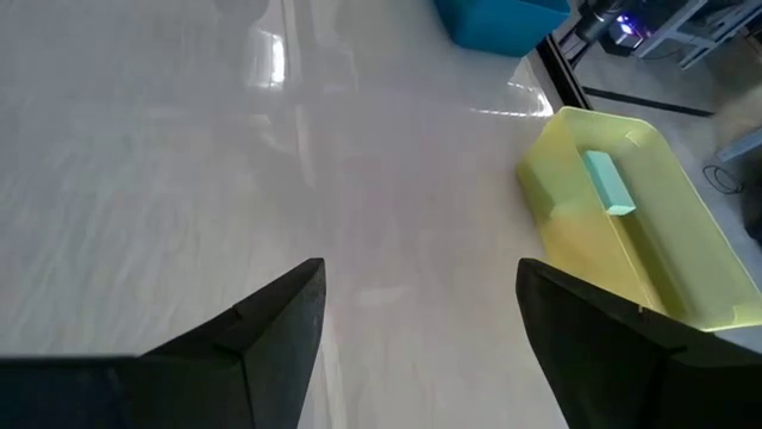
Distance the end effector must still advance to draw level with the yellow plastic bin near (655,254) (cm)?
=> 22.0 cm
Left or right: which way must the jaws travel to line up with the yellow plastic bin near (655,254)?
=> right
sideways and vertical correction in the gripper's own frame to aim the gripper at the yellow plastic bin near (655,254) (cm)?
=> right: 24.2 cm, down: 10.3 cm
